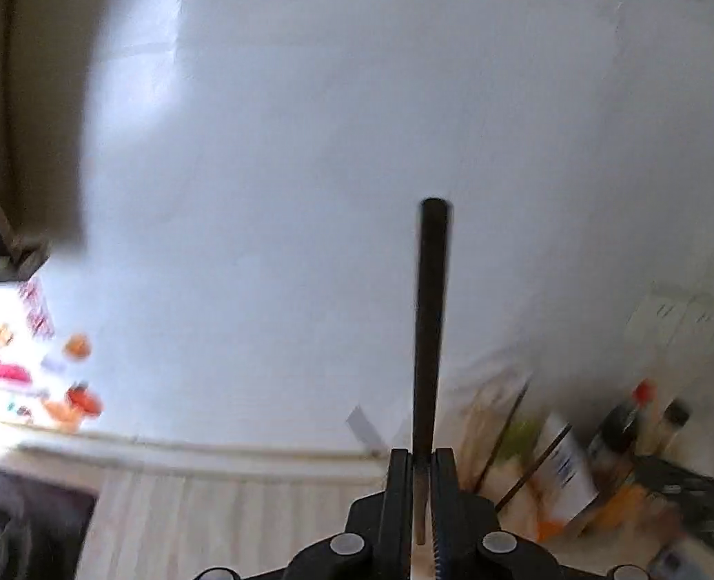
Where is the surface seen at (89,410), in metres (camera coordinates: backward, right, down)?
(-0.488, -0.382, 0.148)

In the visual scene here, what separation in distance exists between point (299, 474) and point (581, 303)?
1.405 feet

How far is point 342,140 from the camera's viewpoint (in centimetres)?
34.2

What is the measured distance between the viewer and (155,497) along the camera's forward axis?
48.8cm

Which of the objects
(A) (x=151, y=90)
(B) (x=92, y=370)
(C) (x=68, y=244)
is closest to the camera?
(A) (x=151, y=90)

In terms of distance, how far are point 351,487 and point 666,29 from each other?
26.66 inches

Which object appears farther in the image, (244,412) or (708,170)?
(244,412)

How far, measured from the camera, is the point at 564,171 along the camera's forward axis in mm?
353

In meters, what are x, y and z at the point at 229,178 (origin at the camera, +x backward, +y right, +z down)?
(-0.354, -0.113, -0.100)

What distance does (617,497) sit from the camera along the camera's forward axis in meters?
0.41

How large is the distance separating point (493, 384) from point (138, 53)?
1.681ft

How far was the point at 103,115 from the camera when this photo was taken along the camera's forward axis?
310 mm

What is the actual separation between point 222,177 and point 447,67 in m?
0.21

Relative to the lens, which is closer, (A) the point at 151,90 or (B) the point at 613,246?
(A) the point at 151,90

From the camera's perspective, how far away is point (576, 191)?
1.189ft

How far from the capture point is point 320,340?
17.47 inches

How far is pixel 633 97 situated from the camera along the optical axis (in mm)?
309

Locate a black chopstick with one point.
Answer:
[430,323]
